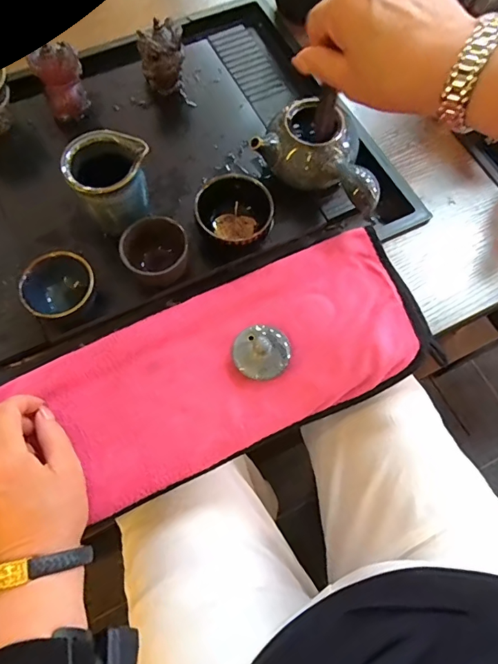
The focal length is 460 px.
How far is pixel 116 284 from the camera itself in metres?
0.450

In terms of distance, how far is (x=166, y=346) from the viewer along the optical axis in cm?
40.1

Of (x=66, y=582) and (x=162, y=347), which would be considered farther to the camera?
(x=162, y=347)

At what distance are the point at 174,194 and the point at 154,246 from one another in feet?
0.274

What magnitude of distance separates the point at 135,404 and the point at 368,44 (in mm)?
310

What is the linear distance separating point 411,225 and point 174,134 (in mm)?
281

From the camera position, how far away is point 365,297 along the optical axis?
0.425m

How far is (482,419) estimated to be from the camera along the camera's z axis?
3.080 feet

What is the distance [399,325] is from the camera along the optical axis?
413mm

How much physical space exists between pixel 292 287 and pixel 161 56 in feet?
0.948

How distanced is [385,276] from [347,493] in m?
0.222

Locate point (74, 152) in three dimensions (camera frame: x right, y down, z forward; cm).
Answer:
(-15.1, -15.6, 39.7)

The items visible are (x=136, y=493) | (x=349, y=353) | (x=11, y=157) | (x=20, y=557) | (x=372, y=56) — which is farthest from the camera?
(x=11, y=157)

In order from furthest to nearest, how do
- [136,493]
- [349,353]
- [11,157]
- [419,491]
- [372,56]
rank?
[11,157] > [419,491] > [349,353] > [136,493] > [372,56]

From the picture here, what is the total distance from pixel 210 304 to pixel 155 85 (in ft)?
0.966

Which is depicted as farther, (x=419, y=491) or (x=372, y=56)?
(x=419, y=491)

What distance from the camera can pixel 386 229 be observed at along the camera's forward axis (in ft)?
1.590

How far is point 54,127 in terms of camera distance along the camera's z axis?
0.529 meters

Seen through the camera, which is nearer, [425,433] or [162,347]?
[162,347]

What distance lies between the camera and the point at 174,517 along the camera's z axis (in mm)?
416

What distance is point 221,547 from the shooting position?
41.6 centimetres

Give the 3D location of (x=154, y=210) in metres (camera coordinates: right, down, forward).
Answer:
(-0.099, -0.126, 0.477)

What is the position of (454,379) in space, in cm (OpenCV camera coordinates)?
(43.0, 9.9, 95.5)
